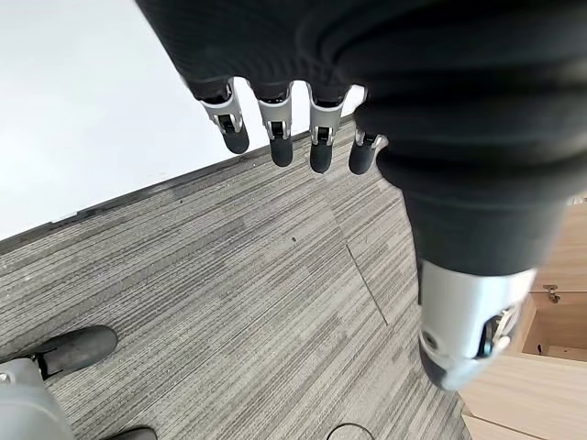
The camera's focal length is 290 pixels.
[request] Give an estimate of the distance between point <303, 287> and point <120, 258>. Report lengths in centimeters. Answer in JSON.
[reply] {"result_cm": 41.9}
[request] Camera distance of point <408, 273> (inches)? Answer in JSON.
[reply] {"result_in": 40.8}
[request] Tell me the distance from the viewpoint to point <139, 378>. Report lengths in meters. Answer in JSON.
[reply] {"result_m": 0.525}
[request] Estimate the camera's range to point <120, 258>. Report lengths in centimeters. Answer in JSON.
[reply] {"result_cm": 54.2}
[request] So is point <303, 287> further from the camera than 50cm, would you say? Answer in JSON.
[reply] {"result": true}
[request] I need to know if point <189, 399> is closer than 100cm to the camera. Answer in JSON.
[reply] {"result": true}
